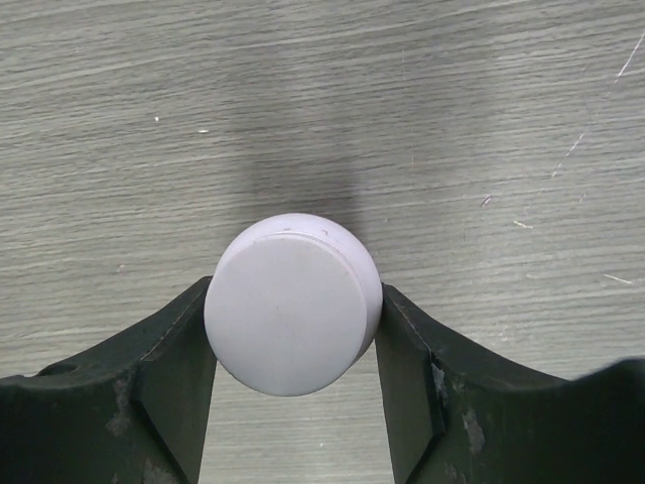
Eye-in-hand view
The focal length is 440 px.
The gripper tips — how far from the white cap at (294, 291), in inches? 1.5
